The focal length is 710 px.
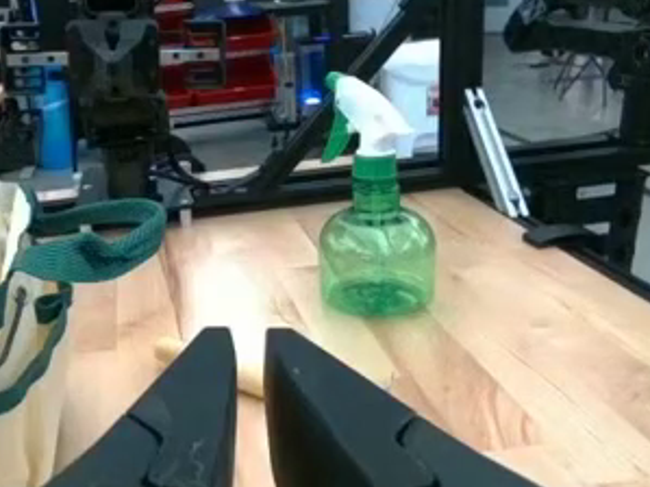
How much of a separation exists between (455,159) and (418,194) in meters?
0.056

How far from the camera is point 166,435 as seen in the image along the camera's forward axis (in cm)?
6.9

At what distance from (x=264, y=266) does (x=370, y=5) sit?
3.959m

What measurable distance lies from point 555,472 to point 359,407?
12.96 inches

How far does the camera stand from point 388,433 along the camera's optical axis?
0.073 m

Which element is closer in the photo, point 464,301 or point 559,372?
point 559,372

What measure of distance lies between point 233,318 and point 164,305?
6.3 centimetres

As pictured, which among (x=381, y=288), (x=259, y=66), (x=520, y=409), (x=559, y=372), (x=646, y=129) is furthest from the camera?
(x=259, y=66)

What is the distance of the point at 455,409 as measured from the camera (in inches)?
16.65

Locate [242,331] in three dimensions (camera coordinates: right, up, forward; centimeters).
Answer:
(-6.2, -6.5, 51.4)

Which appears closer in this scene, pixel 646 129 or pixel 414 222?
pixel 414 222

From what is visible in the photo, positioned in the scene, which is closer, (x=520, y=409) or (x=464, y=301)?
(x=520, y=409)

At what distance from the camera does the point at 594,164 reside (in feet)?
2.799

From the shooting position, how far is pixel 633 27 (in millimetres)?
817

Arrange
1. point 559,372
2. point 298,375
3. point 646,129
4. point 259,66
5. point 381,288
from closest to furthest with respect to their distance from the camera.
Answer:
point 298,375
point 559,372
point 381,288
point 646,129
point 259,66

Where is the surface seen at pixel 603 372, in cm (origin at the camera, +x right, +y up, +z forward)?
(16.4, -7.8, 46.3)

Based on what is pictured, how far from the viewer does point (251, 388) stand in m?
0.435

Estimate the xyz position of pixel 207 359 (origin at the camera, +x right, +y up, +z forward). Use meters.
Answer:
(-0.015, -0.015, 0.091)

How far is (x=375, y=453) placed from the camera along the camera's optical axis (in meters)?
0.068

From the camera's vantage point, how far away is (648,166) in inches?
34.84

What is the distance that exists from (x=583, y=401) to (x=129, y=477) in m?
0.414

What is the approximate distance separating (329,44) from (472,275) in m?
3.836

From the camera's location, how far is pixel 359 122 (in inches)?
20.44
